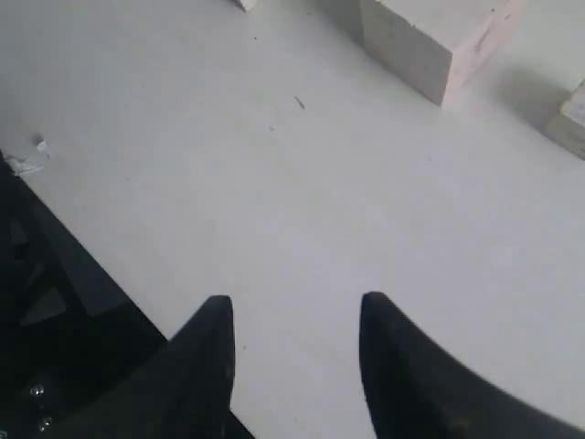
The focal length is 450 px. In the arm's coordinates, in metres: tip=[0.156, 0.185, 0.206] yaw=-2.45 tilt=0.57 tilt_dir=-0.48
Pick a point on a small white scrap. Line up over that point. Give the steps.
Small white scrap: pixel (23, 166)
Where the gripper would land: (360, 296)
Gap right in the image ~ -0.318 m
Gap up in the image ~ 0.114 m
Image right, in the arm's axes = (cos(yaw), sin(yaw)) = (cos(-2.45), sin(-2.45)) = (-0.770, -0.638)
Image up, in the arm's axes = (-sin(yaw), cos(yaw)) = (0.638, -0.770)
Move = gap right * image right + gap up * image up = -0.318 * (-0.770, -0.638) + 0.114 * (0.638, -0.770) = (0.318, 0.115) m
Goal = tip + move = (0.156, 0.185) + (0.318, 0.115) = (0.474, 0.300) m
Length of the move = sqrt(0.318**2 + 0.115**2) = 0.338 m
Lined up to begin with (within 0.02 m)? 0.338 >= 0.02, so no
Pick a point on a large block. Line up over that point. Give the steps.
Large block: pixel (433, 43)
Where the gripper would land: (360, 296)
Gap right in the image ~ 0.052 m
Gap up in the image ~ 0.160 m
Image right, in the arm's axes = (cos(yaw), sin(yaw)) = (cos(-2.45), sin(-2.45)) = (-0.770, -0.638)
Image up, in the arm's axes = (-sin(yaw), cos(yaw)) = (0.638, -0.770)
Move = gap right * image right + gap up * image up = 0.052 * (-0.770, -0.638) + 0.160 * (0.638, -0.770) = (0.062, -0.156) m
Goal = tip + move = (0.156, 0.185) + (0.062, -0.156) = (0.218, 0.029) m
Length of the move = sqrt(0.062**2 + (-0.156)**2) = 0.168 m
Lined up to begin with (within 0.02 m)? 0.168 >= 0.02, so no
